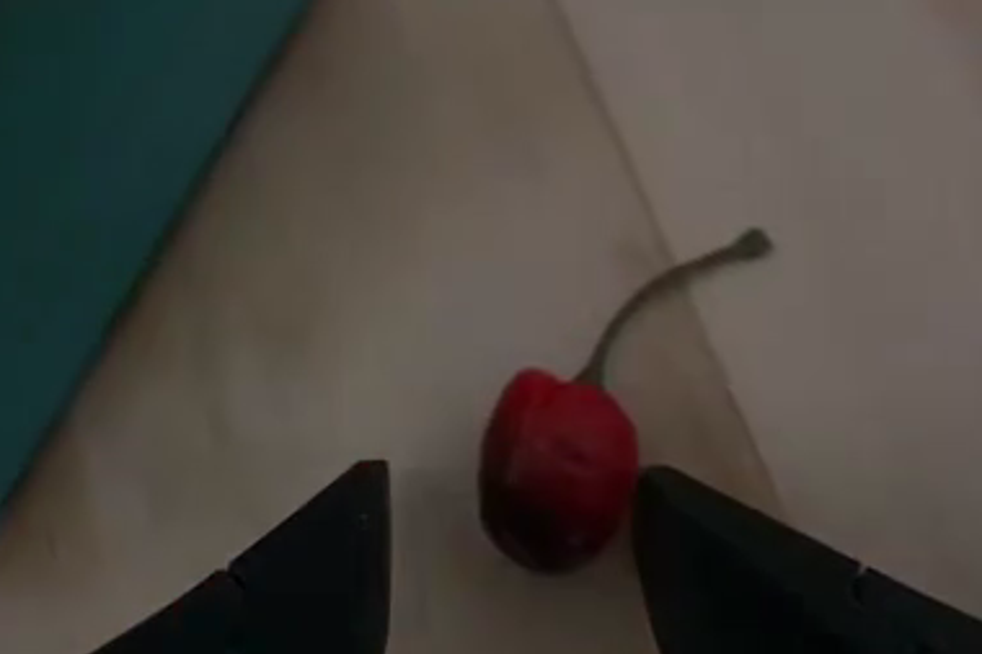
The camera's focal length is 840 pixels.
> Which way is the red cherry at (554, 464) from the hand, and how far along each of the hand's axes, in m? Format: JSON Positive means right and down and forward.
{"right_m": 0.004, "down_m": -0.009, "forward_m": -0.005}
